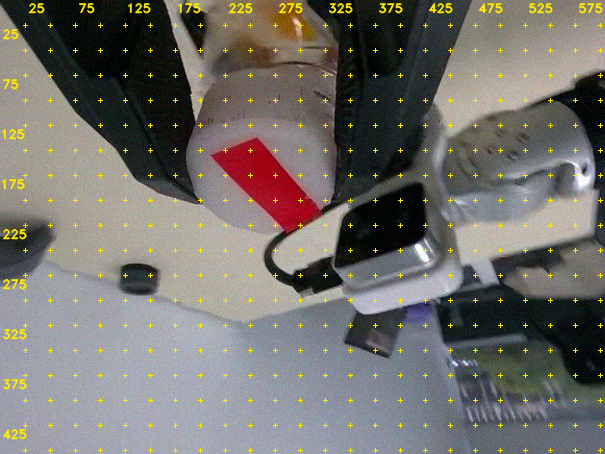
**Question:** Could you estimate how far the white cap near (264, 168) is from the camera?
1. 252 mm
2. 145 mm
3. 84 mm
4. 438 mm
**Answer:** 3.

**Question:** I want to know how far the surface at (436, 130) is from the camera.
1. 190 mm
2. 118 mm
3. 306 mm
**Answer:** 1.

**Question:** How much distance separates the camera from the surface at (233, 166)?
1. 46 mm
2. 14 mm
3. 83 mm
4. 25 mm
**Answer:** 3.

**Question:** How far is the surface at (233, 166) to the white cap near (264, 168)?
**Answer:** 7 mm

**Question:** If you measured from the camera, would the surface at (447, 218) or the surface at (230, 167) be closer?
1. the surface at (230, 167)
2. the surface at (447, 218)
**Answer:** 1.

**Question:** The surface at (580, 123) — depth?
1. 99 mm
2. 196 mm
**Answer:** 2.

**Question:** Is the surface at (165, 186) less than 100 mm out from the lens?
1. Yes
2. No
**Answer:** 1.

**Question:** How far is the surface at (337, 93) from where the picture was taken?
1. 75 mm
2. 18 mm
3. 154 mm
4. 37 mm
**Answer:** 1.

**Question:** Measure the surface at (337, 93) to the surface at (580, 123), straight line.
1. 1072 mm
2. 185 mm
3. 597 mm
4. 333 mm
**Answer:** 2.

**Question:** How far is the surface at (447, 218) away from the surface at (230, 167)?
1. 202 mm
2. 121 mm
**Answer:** 2.

